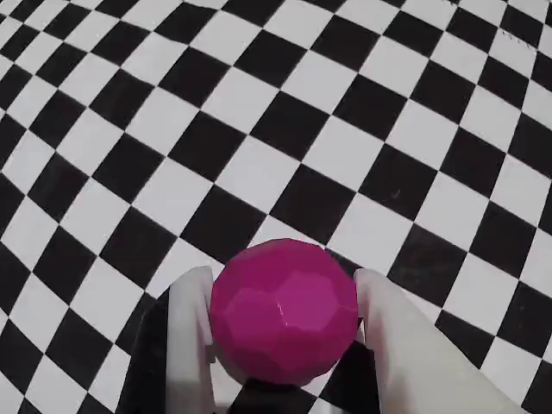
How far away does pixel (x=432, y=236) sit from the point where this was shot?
14.2 centimeters
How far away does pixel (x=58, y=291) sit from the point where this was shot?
13.2 centimeters
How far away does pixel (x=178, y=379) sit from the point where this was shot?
7.9 centimeters
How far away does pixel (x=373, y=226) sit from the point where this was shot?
14.3 centimeters
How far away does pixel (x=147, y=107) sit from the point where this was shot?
15.6 centimeters
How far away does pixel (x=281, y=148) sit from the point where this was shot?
15.1 centimeters
